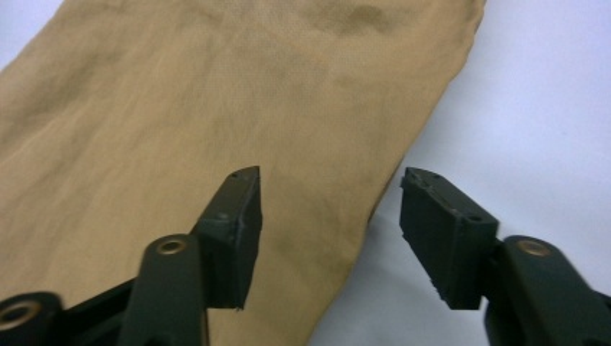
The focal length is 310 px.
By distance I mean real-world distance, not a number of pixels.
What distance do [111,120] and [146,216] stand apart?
0.059 m

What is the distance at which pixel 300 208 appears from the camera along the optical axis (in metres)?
0.112

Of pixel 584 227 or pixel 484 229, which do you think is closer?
pixel 484 229

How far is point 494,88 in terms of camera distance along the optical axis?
141 mm

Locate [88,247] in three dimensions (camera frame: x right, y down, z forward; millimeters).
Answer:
(-75, 26, 108)

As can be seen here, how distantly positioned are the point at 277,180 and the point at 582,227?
0.385 ft

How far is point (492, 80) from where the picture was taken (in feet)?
0.470

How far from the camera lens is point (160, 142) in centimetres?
13.4

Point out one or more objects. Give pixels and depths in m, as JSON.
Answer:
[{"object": "tan shorts", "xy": [215, 108], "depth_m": 0.139}]

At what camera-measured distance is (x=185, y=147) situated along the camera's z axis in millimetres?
131

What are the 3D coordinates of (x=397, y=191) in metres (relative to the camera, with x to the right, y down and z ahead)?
(0.033, 0.007, 0.113)

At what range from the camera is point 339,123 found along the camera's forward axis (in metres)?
0.129

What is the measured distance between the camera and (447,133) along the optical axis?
0.443 ft

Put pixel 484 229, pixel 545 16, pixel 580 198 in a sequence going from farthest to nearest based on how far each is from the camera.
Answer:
pixel 545 16 → pixel 580 198 → pixel 484 229

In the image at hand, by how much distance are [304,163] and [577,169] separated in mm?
111

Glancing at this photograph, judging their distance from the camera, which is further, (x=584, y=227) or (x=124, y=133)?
(x=124, y=133)

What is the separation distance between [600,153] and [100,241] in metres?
0.197

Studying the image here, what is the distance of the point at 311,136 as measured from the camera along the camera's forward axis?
0.126 meters
